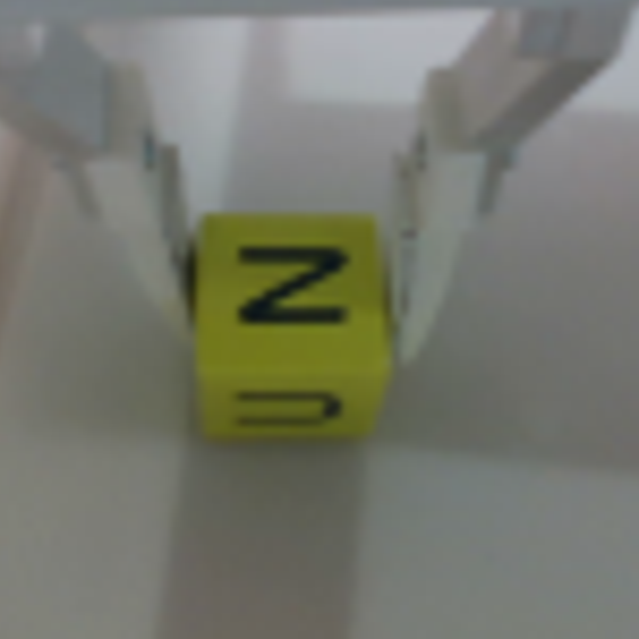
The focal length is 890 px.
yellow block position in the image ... <285, 328>
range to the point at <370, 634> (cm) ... 17.2
